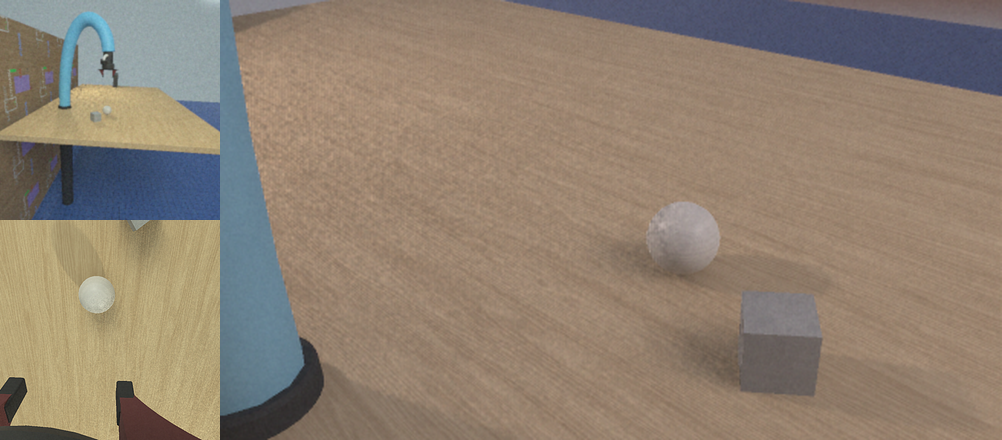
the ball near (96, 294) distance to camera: 25.6 cm
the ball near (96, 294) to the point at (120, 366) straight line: 18.0 cm
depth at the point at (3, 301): 32.2 cm
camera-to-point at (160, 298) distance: 31.4 cm
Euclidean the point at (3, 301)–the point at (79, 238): 17.3 cm
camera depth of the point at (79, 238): 27.5 cm
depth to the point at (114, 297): 27.8 cm
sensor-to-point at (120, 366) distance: 38.0 cm
